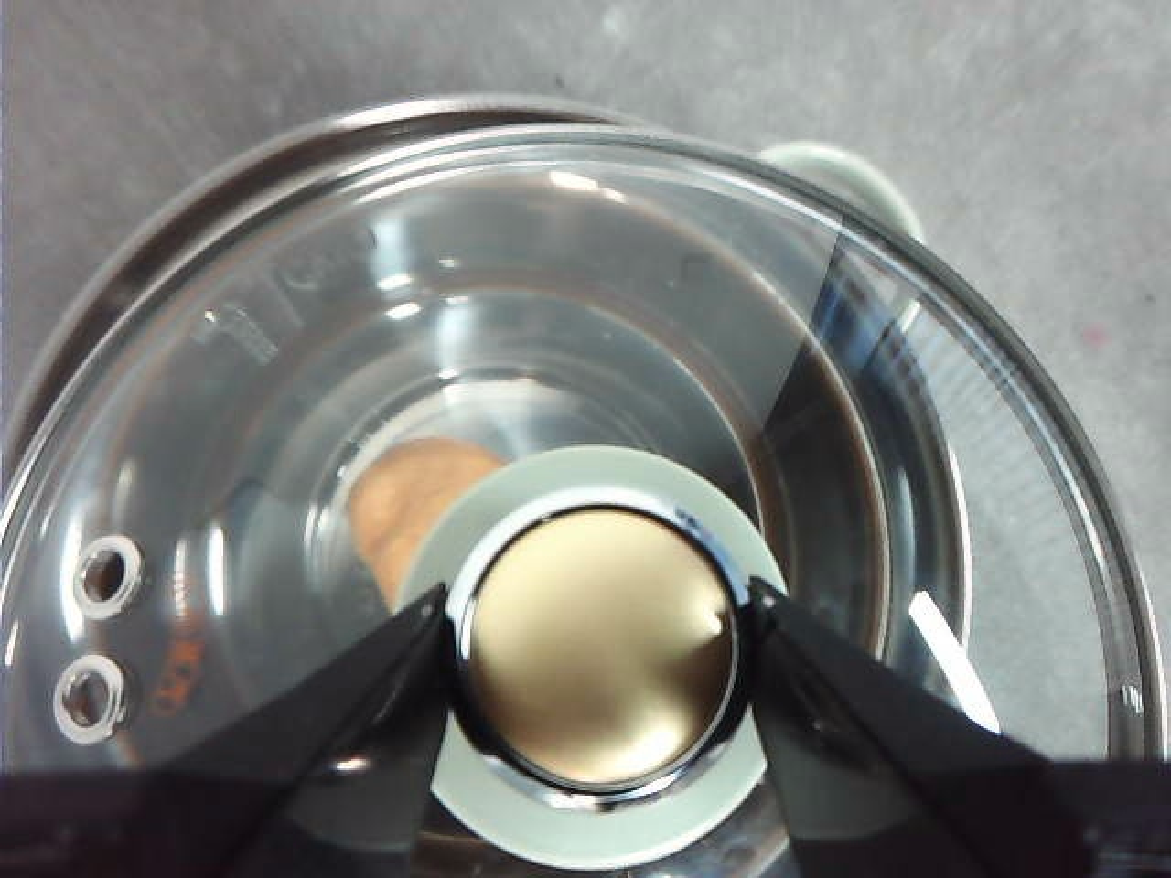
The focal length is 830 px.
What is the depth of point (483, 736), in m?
0.111
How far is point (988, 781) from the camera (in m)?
0.063
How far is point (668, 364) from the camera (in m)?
0.264
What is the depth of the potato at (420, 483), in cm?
25.5
